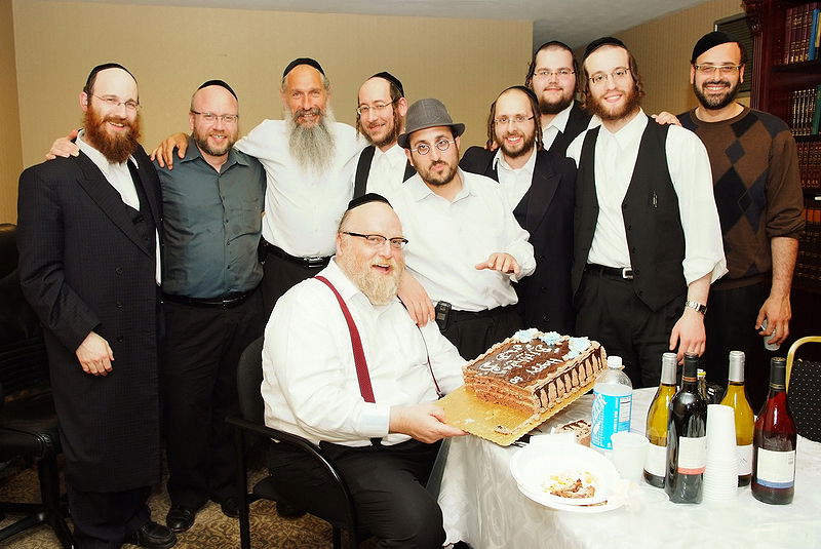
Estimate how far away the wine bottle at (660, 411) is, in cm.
151.6
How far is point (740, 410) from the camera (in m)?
1.481
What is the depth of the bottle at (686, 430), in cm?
143.8
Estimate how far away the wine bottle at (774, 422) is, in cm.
143.6
